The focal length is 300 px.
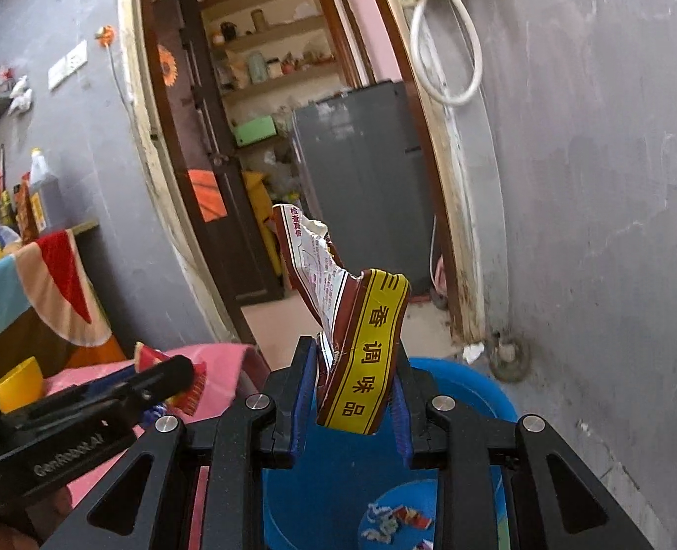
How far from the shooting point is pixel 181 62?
1137 mm

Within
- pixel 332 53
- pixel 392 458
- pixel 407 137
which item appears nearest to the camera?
pixel 392 458

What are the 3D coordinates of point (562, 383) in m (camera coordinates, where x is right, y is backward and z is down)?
(0.569, -0.585, 0.284)

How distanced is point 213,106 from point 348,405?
5.216ft

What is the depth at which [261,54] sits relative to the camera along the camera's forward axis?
1556mm

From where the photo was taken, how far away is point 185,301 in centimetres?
73.7

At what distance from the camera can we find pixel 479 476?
0.162 feet

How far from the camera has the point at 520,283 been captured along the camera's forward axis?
28.47 inches

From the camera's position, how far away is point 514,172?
599 mm

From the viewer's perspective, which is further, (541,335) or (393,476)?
(541,335)

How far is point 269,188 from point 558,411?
164.5 centimetres

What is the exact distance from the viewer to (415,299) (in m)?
1.219

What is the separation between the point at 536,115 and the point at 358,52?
4.813 feet

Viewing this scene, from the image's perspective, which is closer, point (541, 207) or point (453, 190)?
point (541, 207)

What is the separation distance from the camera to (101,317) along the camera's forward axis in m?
0.555

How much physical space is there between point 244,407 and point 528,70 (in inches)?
26.15

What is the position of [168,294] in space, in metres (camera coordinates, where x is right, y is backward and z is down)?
(-0.456, -0.722, 0.055)

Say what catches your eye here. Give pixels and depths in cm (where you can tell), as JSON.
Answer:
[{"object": "red packet", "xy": [190, 393], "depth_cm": 14.7}, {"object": "yellow bowl", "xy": [17, 383]}]
